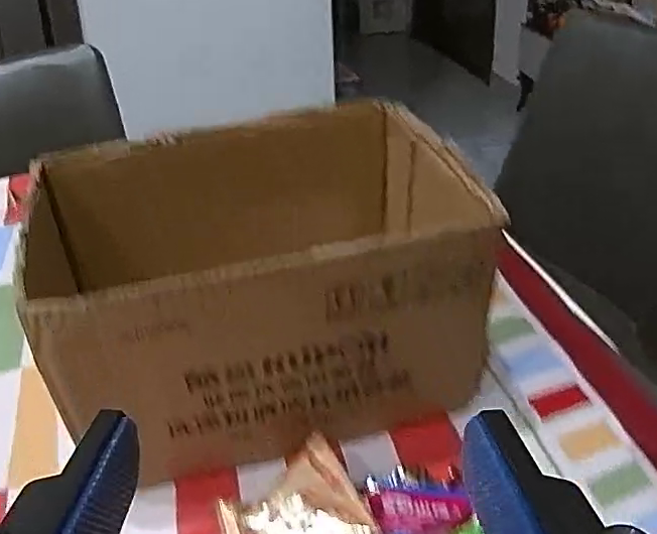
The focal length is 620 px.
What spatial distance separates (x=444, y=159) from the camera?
34.2 centimetres

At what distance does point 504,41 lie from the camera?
2.636 meters

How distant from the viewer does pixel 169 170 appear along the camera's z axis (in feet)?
1.230

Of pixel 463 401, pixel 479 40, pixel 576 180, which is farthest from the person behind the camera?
pixel 479 40

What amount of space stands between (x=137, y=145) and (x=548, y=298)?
12.68 inches

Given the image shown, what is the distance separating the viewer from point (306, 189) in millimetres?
414

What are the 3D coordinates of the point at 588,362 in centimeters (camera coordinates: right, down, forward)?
(18.4, 6.7, 40.8)

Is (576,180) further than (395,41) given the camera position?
No

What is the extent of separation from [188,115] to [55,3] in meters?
0.435

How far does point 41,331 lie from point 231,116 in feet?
4.379

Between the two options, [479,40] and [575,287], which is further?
[479,40]

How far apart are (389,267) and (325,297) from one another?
0.032 meters

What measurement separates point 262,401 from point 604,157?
649 millimetres

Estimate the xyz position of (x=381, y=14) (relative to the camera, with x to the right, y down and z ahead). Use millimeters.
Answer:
(328, -1511, 3496)

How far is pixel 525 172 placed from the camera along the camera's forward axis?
2.924ft

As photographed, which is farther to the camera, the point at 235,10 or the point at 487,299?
the point at 235,10

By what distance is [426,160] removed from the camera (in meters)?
0.364

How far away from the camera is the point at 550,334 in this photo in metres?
0.432

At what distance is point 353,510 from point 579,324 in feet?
0.809

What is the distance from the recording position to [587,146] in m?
0.790

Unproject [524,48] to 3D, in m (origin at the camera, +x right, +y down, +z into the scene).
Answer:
(0.842, -0.924, 2.436)

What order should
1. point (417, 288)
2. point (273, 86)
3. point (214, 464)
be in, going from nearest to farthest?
point (417, 288) < point (214, 464) < point (273, 86)

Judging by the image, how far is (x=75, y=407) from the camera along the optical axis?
0.908ft
